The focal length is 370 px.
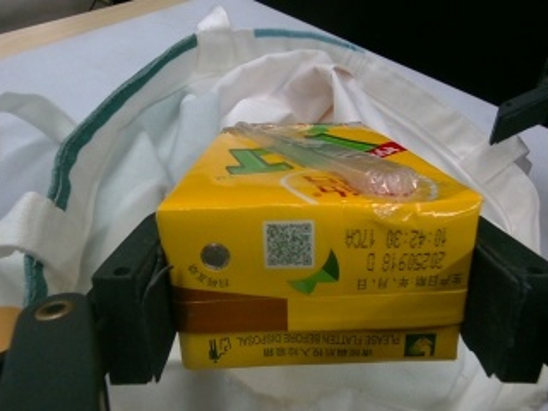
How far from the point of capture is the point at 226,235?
0.071 metres

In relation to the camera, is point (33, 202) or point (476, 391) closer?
point (33, 202)

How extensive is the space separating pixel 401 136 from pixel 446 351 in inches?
9.25

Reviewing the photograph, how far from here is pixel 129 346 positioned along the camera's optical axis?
0.068 meters

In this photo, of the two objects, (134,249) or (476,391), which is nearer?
(134,249)

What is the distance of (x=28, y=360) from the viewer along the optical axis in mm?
54

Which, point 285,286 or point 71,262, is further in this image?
point 71,262

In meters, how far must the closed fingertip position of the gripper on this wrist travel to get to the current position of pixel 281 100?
0.186

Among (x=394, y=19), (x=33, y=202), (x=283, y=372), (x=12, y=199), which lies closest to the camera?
(x=33, y=202)

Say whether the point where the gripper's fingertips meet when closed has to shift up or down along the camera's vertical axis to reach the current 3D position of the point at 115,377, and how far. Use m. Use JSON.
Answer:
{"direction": "down", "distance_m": 0.027}

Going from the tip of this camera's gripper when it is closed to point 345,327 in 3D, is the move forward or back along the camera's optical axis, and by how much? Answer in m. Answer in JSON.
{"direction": "back", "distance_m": 0.035}

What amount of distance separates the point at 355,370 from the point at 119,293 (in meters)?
0.144

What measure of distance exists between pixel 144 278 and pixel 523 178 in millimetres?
255

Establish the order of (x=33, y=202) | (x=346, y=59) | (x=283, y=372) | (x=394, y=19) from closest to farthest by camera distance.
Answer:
1. (x=33, y=202)
2. (x=283, y=372)
3. (x=346, y=59)
4. (x=394, y=19)

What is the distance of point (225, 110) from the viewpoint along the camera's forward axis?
24.7 centimetres

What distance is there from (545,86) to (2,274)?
0.309 meters

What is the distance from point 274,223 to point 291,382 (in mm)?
129

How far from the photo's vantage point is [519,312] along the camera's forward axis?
0.207ft

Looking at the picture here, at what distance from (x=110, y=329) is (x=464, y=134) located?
0.905 feet

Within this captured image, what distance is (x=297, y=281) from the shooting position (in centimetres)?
7.4

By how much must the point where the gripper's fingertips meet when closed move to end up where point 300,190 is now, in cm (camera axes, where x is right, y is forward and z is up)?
(-0.5, -3.8, 0.9)

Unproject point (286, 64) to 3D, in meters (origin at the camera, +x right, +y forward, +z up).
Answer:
(0.010, 0.279, 0.106)

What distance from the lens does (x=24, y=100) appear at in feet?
0.748

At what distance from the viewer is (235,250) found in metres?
0.073

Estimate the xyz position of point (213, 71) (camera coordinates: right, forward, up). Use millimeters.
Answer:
(-42, 253, 92)

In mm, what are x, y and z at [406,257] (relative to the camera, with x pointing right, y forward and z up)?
(26, 72, -10)

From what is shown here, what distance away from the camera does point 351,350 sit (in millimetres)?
80
